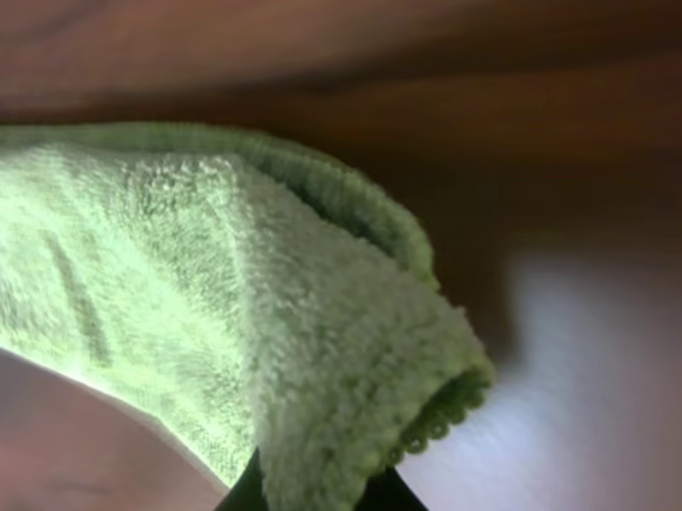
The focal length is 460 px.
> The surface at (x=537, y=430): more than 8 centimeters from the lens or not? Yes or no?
yes
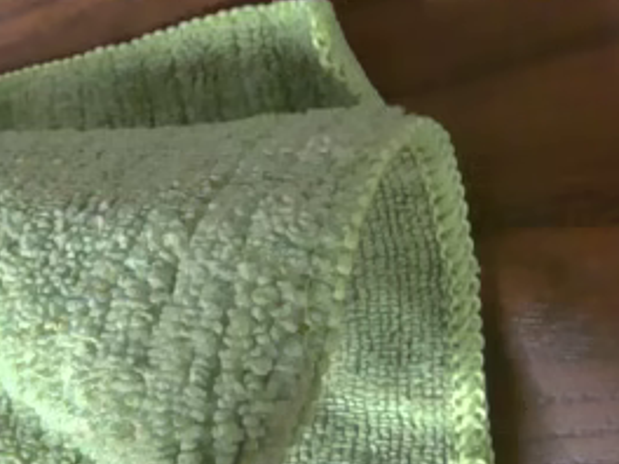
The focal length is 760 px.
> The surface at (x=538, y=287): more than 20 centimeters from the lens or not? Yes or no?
no
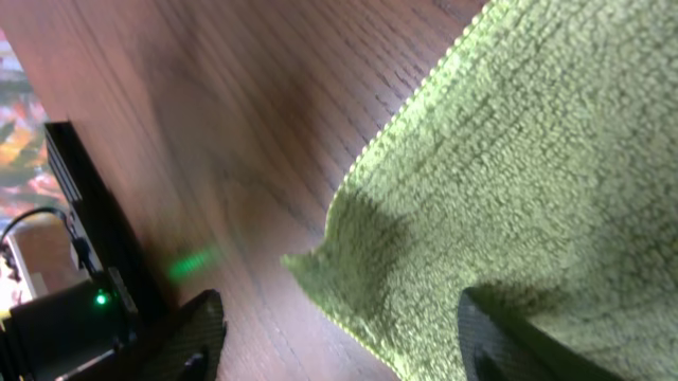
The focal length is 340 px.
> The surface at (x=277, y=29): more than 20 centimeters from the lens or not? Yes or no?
no
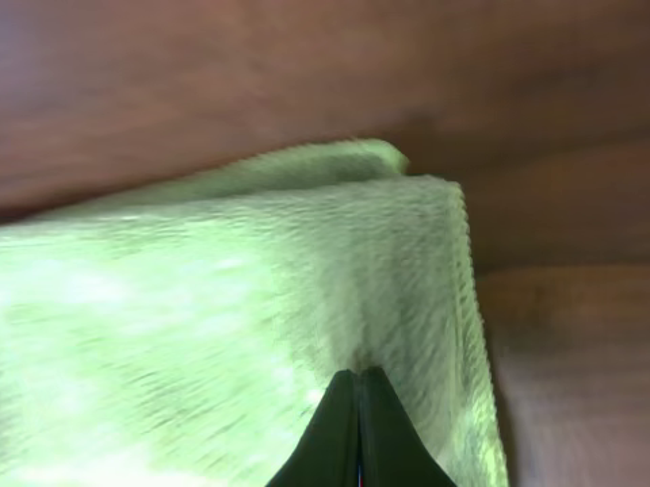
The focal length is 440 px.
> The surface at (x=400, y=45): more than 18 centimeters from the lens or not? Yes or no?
no
